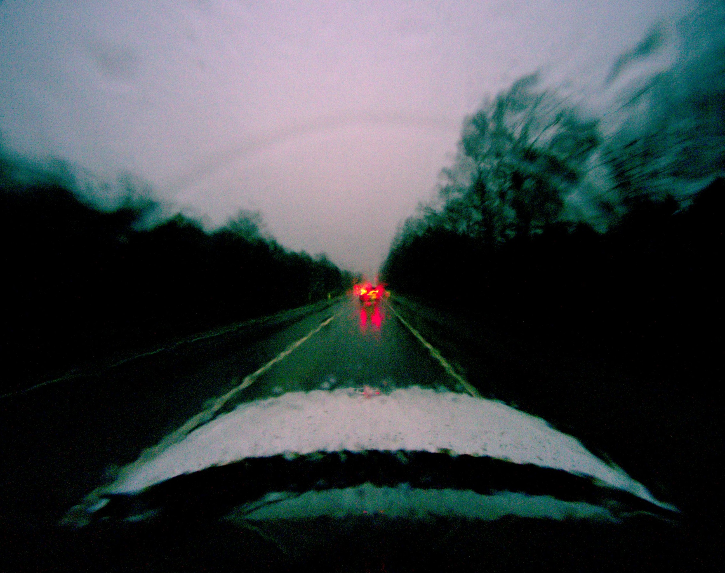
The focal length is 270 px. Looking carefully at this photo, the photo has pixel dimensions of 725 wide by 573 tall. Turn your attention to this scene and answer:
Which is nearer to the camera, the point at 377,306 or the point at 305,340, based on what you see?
the point at 305,340

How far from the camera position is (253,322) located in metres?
12.3

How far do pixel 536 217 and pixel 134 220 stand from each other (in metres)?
23.1

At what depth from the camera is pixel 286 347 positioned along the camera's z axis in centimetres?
666

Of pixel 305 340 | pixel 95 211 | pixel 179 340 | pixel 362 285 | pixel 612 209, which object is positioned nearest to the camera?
pixel 305 340

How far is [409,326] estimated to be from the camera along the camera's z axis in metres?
10.5

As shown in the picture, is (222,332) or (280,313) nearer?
(222,332)

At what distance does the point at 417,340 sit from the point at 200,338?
6808mm

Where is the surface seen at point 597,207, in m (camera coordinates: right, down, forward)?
(9.16, -3.04, 10.81)

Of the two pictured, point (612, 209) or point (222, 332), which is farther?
point (612, 209)

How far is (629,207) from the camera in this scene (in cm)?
963

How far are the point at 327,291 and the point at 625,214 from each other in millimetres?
33168

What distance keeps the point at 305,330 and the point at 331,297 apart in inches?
1200

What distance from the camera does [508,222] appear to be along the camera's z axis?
18.0 meters

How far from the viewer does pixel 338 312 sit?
16.3 m

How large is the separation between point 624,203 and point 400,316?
9.67m

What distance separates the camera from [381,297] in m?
22.9

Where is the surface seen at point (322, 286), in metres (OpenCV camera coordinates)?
(-6.81, 0.16, 41.17)

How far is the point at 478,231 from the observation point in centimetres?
2030

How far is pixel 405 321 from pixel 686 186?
1017 centimetres

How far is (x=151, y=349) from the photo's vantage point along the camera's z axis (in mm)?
6720

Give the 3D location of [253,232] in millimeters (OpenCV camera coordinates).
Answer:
(-13522, -6187, 32279)

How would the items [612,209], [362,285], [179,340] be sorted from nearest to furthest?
[179,340] < [612,209] < [362,285]
